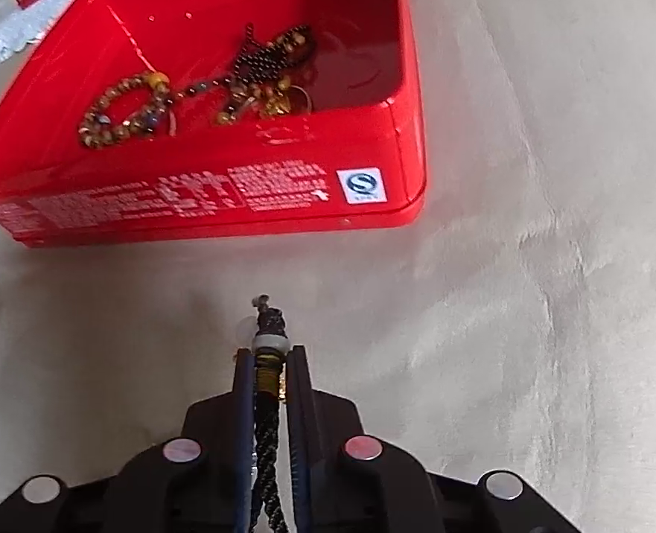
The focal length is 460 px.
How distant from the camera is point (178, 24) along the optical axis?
1.088 feet

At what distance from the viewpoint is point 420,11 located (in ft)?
0.844

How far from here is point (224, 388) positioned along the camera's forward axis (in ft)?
0.582

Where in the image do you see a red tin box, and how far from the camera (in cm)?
[210, 202], 18.6 cm

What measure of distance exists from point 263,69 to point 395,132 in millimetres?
145

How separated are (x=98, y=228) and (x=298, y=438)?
183mm

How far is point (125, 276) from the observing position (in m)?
0.216

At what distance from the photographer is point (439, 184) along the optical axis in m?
0.196

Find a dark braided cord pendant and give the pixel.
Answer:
(269, 452)

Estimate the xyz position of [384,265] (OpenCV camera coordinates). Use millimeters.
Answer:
(23, 0, 185)

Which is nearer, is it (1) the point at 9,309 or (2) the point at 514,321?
(2) the point at 514,321

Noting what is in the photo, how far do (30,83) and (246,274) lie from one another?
21.7 centimetres

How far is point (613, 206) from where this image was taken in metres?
0.170

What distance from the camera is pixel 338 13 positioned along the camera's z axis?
27.7 centimetres

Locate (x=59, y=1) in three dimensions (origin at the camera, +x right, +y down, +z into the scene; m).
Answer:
(-0.309, -0.314, 0.405)

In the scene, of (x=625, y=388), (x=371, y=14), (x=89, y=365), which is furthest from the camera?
(x=371, y=14)

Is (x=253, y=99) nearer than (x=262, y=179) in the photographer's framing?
No

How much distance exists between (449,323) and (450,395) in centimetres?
2.7

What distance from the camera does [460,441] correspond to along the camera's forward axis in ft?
0.482
